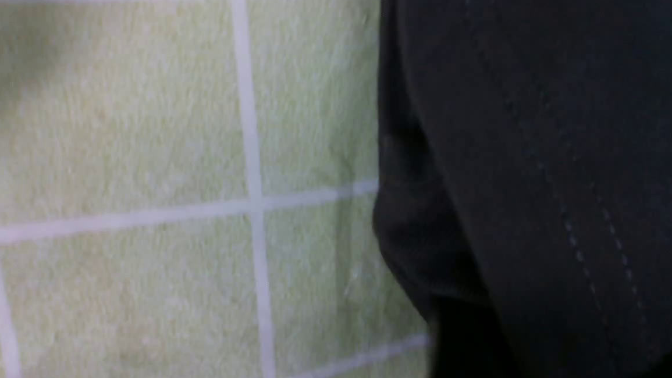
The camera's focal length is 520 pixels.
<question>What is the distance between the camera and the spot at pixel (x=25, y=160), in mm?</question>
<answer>The depth is 93 millimeters.</answer>
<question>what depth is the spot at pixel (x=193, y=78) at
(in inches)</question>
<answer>Roughly 3.9 inches.</answer>
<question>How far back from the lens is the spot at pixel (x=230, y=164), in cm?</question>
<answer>About 10.5 centimeters.</answer>
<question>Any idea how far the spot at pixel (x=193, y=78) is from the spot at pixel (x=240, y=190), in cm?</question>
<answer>About 2.3 centimeters apart.</answer>
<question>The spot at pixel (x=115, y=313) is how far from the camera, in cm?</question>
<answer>I'd estimate 10.3 centimeters.</answer>
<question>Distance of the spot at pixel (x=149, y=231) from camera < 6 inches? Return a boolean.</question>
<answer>true</answer>
